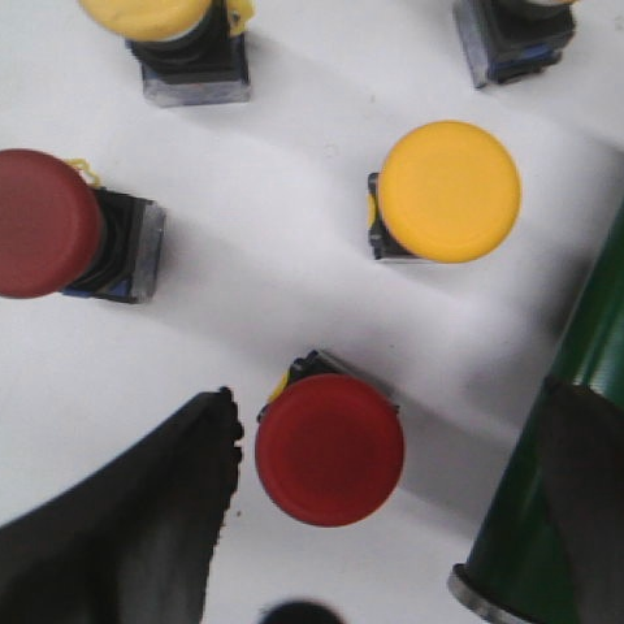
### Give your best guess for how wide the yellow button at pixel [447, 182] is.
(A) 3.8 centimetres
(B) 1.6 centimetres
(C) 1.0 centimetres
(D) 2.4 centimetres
A

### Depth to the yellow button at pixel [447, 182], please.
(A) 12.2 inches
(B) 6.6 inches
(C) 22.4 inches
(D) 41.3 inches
B

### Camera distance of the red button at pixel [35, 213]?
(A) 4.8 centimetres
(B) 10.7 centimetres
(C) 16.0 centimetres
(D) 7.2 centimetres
C

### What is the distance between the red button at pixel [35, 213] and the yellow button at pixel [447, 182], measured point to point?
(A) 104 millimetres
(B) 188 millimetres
A

